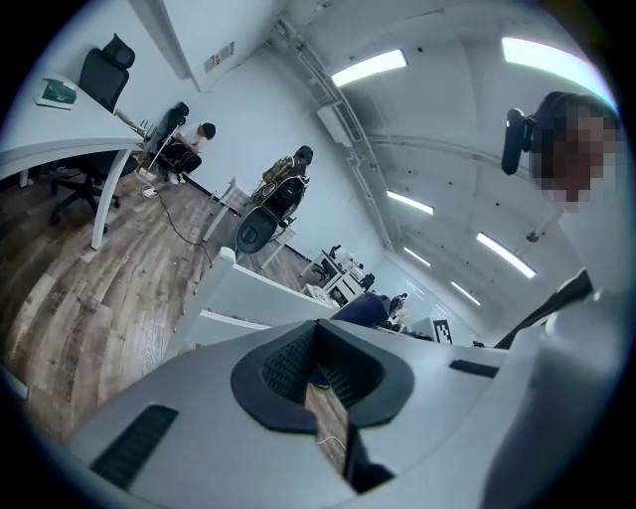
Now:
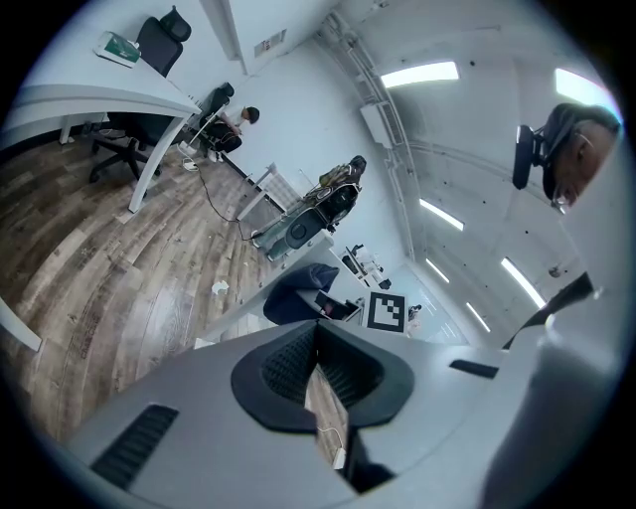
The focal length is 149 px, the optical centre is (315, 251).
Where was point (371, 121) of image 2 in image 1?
[328, 123]
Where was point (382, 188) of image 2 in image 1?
[349, 186]
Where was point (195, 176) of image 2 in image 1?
[155, 202]
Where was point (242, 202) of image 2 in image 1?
[208, 221]
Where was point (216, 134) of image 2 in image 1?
[174, 156]
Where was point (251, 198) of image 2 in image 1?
[216, 215]
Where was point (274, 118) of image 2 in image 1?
[232, 132]
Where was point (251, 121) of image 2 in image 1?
[208, 138]
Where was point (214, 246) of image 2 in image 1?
[179, 272]
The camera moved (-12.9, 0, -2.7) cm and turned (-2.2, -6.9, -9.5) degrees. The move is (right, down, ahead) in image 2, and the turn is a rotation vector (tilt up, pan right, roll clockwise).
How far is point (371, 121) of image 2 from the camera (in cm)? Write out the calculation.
Same point in image 1: (328, 123)
Lens distortion: too large to triangulate
Depth by eye ~ 243.9 cm
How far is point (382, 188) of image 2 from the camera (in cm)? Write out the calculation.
Same point in image 1: (349, 186)
Lens distortion: small
Corrected for the turn = (349, 186) rotated by (2.2, 6.9, 9.5) degrees = (381, 185)
Disparity in y = 185 - 188 = -3 px, too small to triangulate
Depth by eye ~ 389.5 cm
